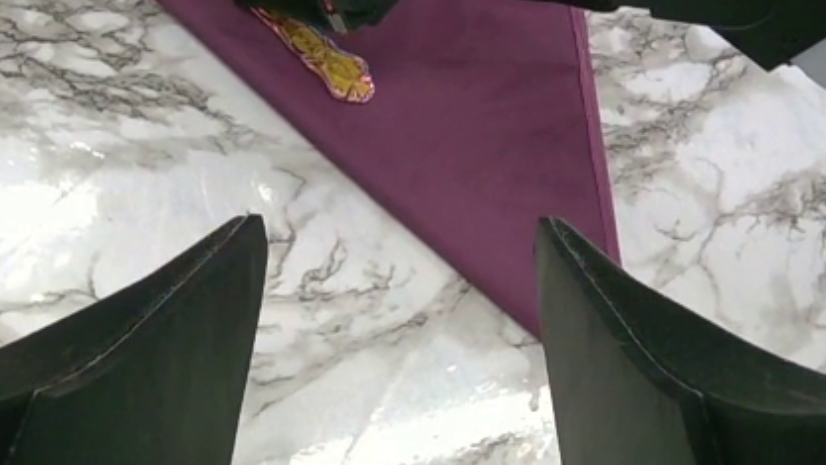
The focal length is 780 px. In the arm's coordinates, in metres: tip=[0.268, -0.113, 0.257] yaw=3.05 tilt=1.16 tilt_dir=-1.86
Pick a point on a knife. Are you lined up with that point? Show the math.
Knife: pixel (343, 74)
Spot straight below the gripper: (202, 292)
Gap right in the picture: about 0.063 m
Gap up in the picture: about 0.113 m
Picture right, in the arm's axes = (cos(yaw), sin(yaw)) = (cos(3.05), sin(3.05)) = (-0.996, 0.091)
Picture up, in the arm's axes = (-sin(yaw), cos(yaw)) = (-0.091, -0.996)
Move = gap right * picture right + gap up * picture up = 0.063 * (-0.996, 0.091) + 0.113 * (-0.091, -0.996) = (-0.073, -0.107) m
Goal = tip + move = (0.268, -0.113) + (-0.073, -0.107) = (0.195, -0.220) m
Length of the move = sqrt((-0.073)^2 + (-0.107)^2) = 0.130 m
Lined up (within 0.02 m)? 0.130 >= 0.02, so no
